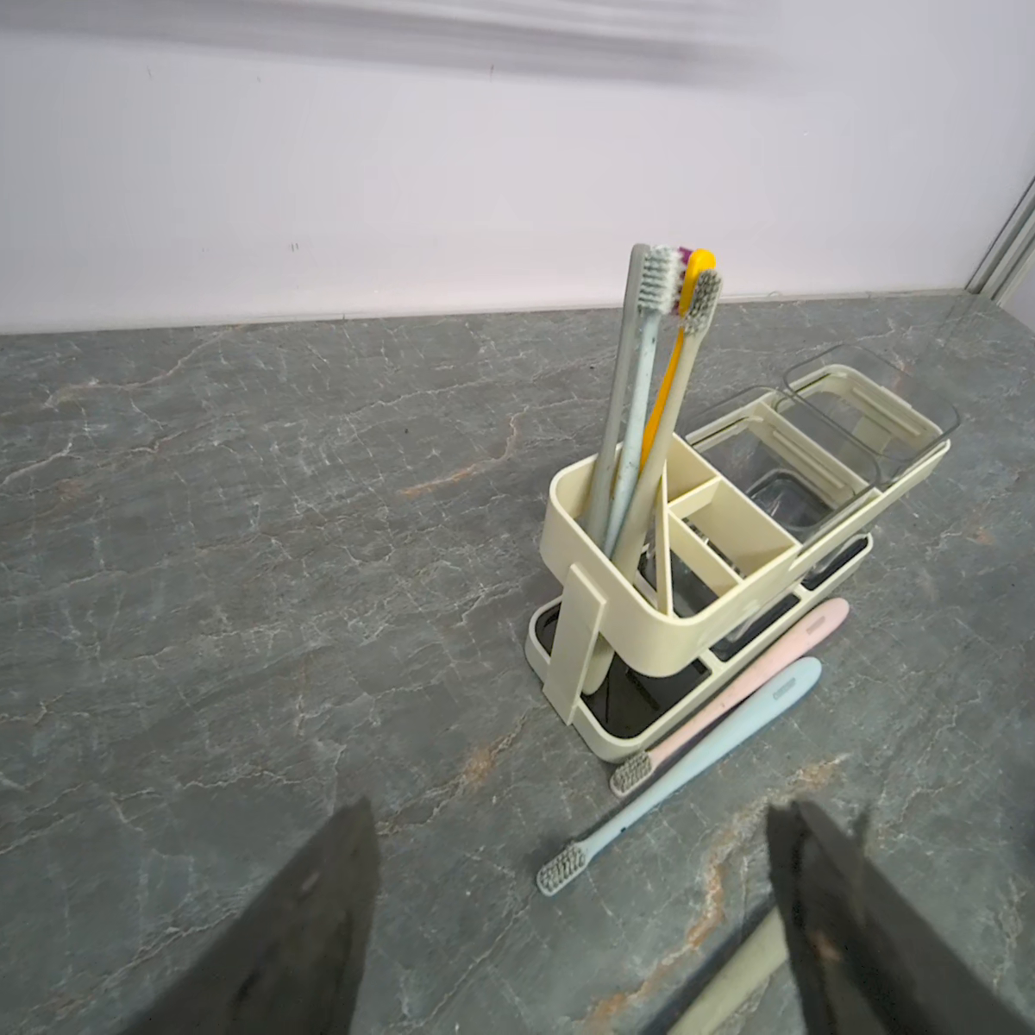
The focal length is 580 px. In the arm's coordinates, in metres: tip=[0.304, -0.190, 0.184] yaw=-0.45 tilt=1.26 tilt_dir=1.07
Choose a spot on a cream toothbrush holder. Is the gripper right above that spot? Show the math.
Cream toothbrush holder: pixel (741, 537)
Spot straight below the gripper: (496, 1003)
Offset right in the picture ≈ 0.087 m
Offset up in the picture ≈ 0.137 m
Picture right, in the arm's axes = (cos(yaw), sin(yaw)) = (cos(-0.45), sin(-0.45)) = (0.900, -0.435)
Picture up, in the arm's axes = (-sin(yaw), cos(yaw)) = (0.435, 0.900)
Move = offset right * picture right + offset up * picture up = 0.087 * (0.900, -0.435) + 0.137 * (0.435, 0.900) = (0.138, 0.085) m
New position = tip + move = (0.304, -0.190) + (0.138, 0.085) = (0.442, -0.105) m
Length of the move = sqrt(0.138^2 + 0.085^2) = 0.162 m
Lined up (within 0.02 m)? 0.162 >= 0.02, so no
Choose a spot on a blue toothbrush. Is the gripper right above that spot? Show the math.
Blue toothbrush: pixel (716, 742)
Spot straight below the gripper: (496, 1003)
Offset right in the picture ≈ 0.100 m
Offset up in the picture ≈ 0.096 m
Picture right, in the arm's axes = (cos(yaw), sin(yaw)) = (cos(-0.45), sin(-0.45)) = (0.900, -0.435)
Picture up, in the arm's axes = (-sin(yaw), cos(yaw)) = (0.435, 0.900)
Move = offset right * picture right + offset up * picture up = 0.100 * (0.900, -0.435) + 0.096 * (0.435, 0.900) = (0.132, 0.043) m
New position = tip + move = (0.304, -0.190) + (0.132, 0.043) = (0.436, -0.147) m
Length of the move = sqrt(0.132^2 + 0.043^2) = 0.139 m
Lined up (within 0.02 m)? 0.139 >= 0.02, so no
